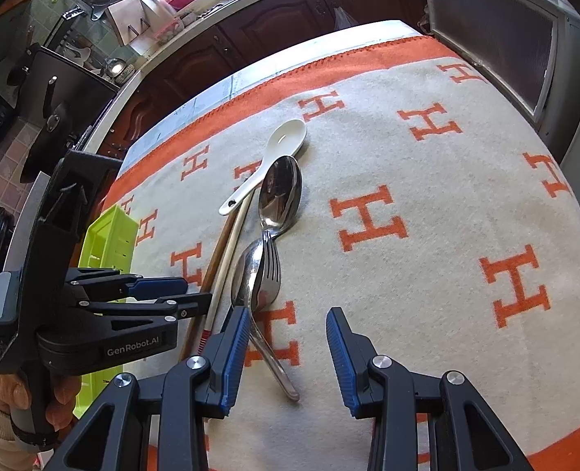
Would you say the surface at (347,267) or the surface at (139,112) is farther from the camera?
The surface at (139,112), it's more distant.
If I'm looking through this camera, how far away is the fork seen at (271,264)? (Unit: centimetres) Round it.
Roughly 18 centimetres from the viewpoint.
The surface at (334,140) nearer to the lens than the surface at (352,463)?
No.
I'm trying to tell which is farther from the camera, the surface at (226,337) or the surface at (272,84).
That's the surface at (272,84).
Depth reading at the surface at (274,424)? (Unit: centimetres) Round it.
About 14 centimetres.
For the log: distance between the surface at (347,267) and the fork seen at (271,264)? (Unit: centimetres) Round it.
Approximately 5 centimetres.
